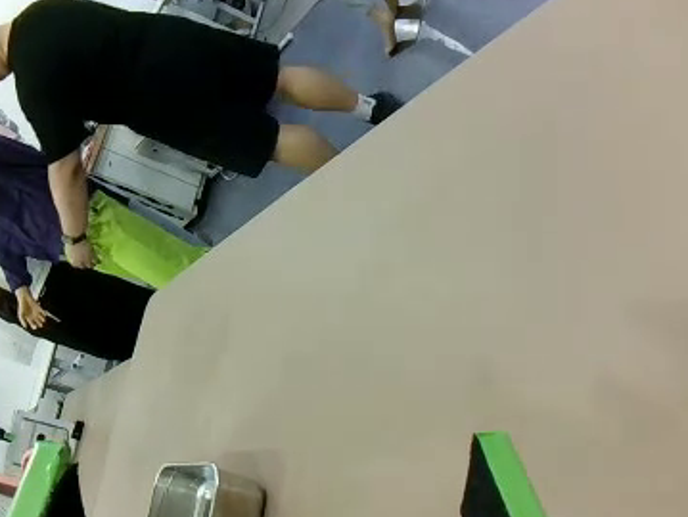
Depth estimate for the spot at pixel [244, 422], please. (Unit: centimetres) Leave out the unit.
71.4
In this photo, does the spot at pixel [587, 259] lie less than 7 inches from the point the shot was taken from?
No.
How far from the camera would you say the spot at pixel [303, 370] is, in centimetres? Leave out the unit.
64.6
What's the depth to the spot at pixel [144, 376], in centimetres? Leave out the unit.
110.8
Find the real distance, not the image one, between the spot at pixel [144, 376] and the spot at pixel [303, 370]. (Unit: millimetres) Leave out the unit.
554
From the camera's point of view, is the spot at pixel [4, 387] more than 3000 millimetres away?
Yes.
